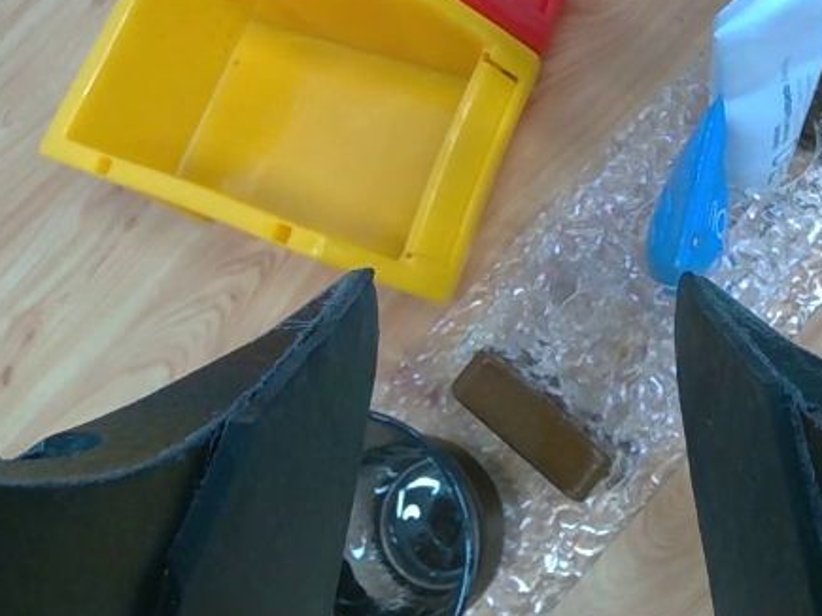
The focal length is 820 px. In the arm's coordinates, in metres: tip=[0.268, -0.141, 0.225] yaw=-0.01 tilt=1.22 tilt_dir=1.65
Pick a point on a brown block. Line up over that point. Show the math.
Brown block: at (520, 412)
Going straight down, the gripper lands at: (635, 390)
Gap right in the picture ≈ -0.031 m
Gap up in the picture ≈ -0.014 m
Picture right, in the arm's axes = (cos(yaw), sin(yaw)) = (cos(-0.01), sin(-0.01)) = (1.000, -0.010)
Picture up, in the arm's axes = (-sin(yaw), cos(yaw)) = (0.010, 1.000)
Move = gap right * picture right + gap up * picture up = -0.031 * (1.000, -0.010) + (-0.014) * (0.010, 1.000) = (-0.031, -0.014) m
Target = tip + move = (0.268, -0.141) + (-0.031, -0.014) = (0.237, -0.155) m
Length of the move = sqrt((-0.031)^2 + (-0.014)^2) = 0.034 m
Lined up to begin with (within 0.02 m)? 0.034 >= 0.02, so no
